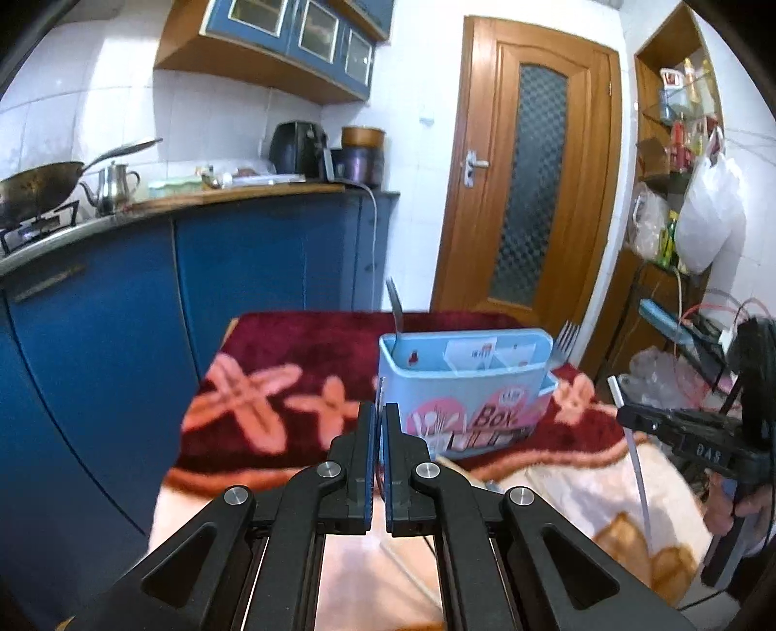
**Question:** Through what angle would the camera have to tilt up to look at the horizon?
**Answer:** 25 deg

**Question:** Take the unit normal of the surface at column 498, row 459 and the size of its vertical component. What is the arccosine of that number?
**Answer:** 0 deg

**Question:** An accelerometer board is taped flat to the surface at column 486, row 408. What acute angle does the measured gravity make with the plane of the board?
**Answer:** 2 deg

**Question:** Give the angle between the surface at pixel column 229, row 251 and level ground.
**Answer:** 89 deg

